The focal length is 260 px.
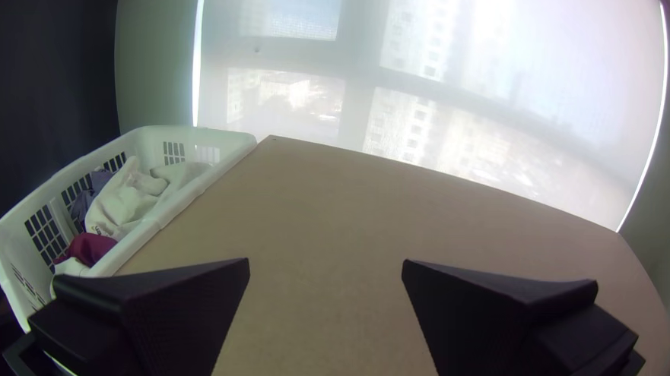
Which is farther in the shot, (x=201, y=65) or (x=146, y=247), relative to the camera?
(x=201, y=65)

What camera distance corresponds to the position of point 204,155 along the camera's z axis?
1.885ft

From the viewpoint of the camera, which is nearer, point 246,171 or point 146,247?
point 146,247

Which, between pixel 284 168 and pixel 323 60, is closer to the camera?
pixel 284 168

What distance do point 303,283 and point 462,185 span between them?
0.42 meters

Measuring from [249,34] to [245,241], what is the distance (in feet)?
2.22

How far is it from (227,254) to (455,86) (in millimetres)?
708

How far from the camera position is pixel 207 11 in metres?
0.65

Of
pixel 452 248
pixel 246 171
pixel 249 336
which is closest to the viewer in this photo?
pixel 249 336

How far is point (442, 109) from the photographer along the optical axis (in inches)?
27.35

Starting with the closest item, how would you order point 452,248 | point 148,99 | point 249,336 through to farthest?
1. point 249,336
2. point 452,248
3. point 148,99

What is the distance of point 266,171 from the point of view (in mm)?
438

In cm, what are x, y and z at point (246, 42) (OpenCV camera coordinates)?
(-26.8, -45.3, 68.5)

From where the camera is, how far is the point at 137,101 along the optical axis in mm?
868

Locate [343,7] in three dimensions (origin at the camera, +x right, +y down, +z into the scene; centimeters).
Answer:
(2.8, -50.3, 60.2)

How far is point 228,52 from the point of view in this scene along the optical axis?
27.81 inches

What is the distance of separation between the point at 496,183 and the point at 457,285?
84.7 cm

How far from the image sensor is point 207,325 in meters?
0.07

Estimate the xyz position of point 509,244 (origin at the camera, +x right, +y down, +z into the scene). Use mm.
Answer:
(286, 89, 353)

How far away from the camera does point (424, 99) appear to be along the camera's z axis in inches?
27.26

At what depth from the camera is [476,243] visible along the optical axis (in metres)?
0.35

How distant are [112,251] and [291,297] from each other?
8.20 inches

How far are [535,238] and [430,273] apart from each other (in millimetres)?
464
